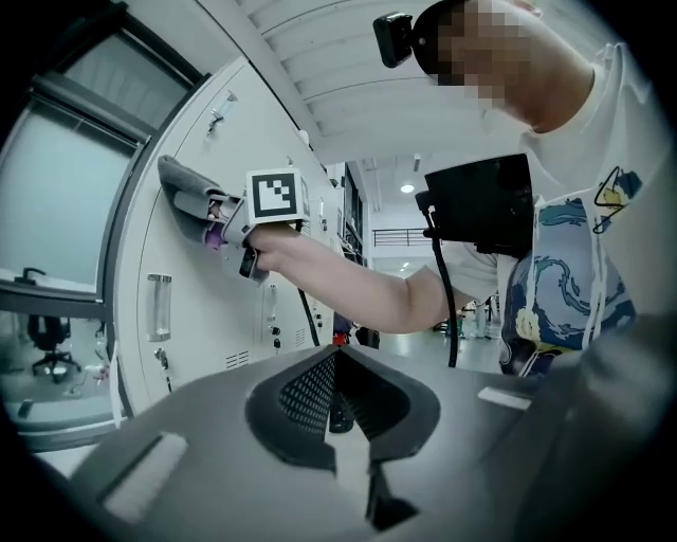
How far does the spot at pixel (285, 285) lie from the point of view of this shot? 19.6 in
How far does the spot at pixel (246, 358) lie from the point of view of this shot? 13.2 in
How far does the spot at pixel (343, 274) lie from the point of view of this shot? 8.9 in
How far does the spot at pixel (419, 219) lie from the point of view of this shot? 220.3 in
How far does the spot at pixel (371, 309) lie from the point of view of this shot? 9.3 in
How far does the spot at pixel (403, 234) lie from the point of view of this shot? 224.4 in
